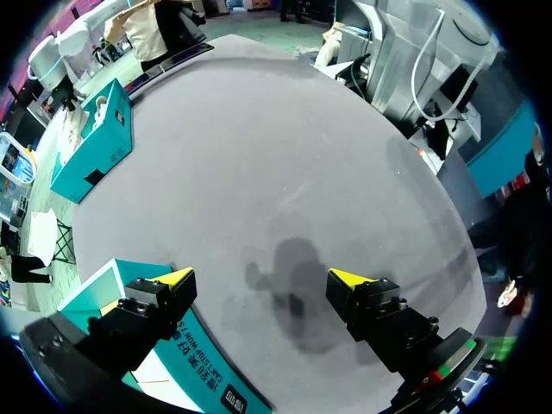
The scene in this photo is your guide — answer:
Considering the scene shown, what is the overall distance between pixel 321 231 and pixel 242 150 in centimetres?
22.0

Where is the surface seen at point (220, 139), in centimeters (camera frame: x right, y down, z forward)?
(-10.9, -14.8, 37.3)

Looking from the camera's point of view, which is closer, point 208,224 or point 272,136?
point 208,224

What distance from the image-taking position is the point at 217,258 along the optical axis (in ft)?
0.960

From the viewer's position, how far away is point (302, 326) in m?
0.249

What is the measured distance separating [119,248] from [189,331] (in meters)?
0.257

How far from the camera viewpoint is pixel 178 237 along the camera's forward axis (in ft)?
1.007

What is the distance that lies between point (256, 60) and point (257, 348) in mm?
795

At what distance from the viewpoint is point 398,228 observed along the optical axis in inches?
11.42

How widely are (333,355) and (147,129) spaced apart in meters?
0.698

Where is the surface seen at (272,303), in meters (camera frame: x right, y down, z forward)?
(0.005, 0.155, 0.265)

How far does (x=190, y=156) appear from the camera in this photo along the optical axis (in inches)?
14.32

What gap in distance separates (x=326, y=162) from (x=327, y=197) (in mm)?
75

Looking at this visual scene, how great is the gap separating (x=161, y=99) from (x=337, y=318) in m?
0.759

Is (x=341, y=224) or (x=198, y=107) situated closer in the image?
(x=341, y=224)

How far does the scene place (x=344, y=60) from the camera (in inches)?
36.63

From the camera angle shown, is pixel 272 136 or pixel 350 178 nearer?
pixel 350 178

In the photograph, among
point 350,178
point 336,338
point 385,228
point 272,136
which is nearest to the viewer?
point 336,338

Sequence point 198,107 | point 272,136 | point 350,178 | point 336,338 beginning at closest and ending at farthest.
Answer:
point 336,338 < point 350,178 < point 272,136 < point 198,107

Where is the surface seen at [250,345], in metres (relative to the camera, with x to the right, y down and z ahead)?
(-0.033, 0.233, 0.241)

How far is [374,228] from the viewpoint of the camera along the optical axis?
0.294 m

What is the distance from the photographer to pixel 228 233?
306mm

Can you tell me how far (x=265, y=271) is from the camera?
283 millimetres
